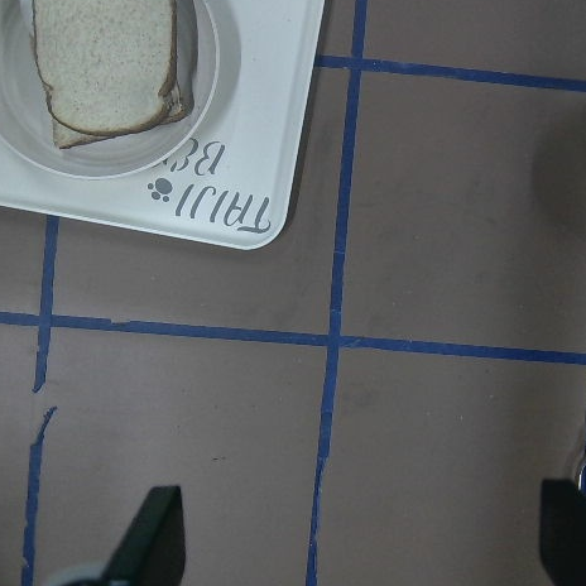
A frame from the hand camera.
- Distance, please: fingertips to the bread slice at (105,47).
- 16.1 inches.
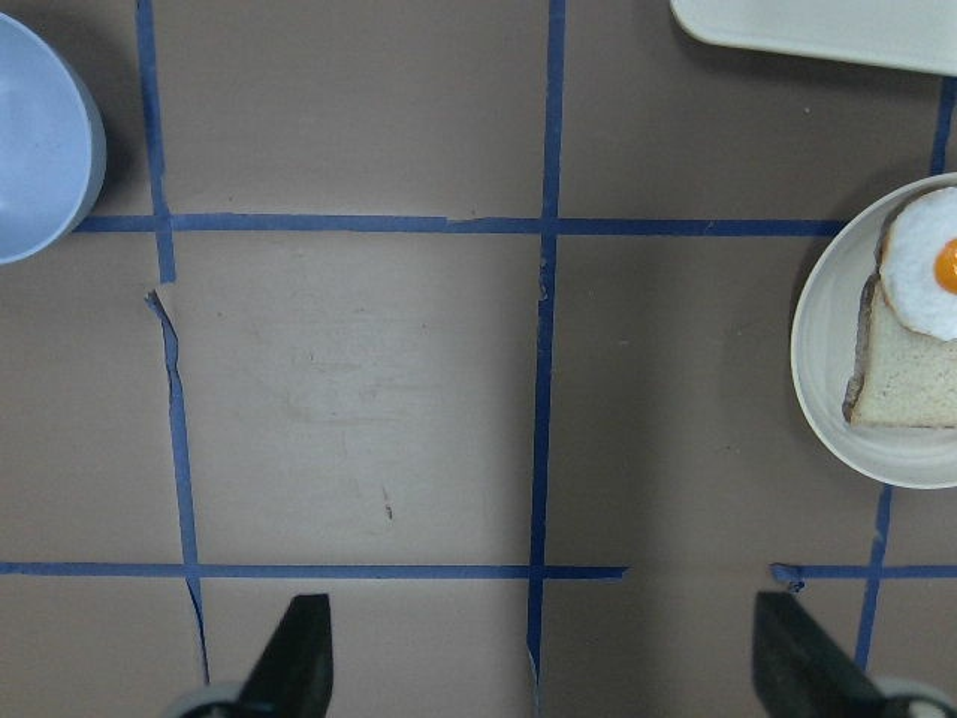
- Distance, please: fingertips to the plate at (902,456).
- 15.8 inches.
